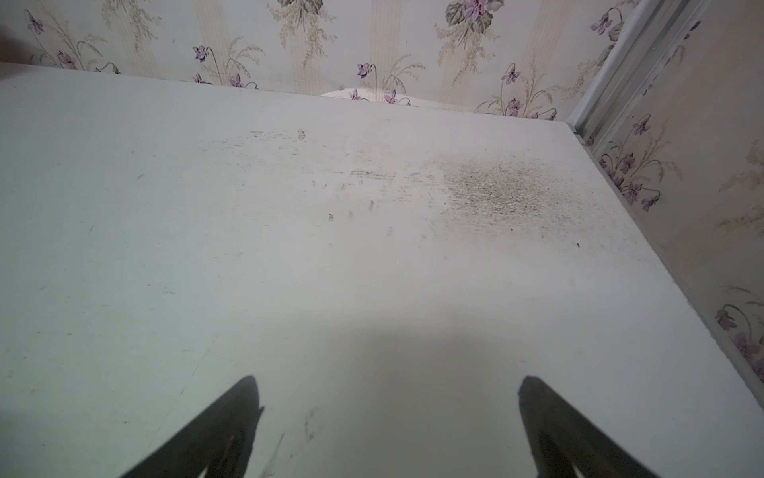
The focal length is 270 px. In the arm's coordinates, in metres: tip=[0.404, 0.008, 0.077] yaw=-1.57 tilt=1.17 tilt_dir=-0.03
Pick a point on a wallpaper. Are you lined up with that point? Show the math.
Wallpaper: pixel (497, 57)
Where the gripper would land if lowered straight down: (375, 423)
Error right in the picture ≈ 0.160 m
Error up in the picture ≈ 0.393 m
Picture right, in the arm's axes = (cos(yaw), sin(yaw)) = (cos(-1.57), sin(-1.57)) = (0.001, -1.000)
Picture up, in the arm's axes = (-sin(yaw), cos(yaw)) = (1.000, 0.001)
Move = error right × picture right + error up × picture up = 0.160 × (0.001, -1.000) + 0.393 × (1.000, 0.001) = (0.393, -0.160) m
Goal = tip + move = (0.404, 0.008) + (0.393, -0.160) = (0.797, -0.152) m
Length of the move = √(0.393² + (-0.160)²) = 0.424 m
Lined up (within 0.02 m)? 0.424 ≥ 0.02, so no
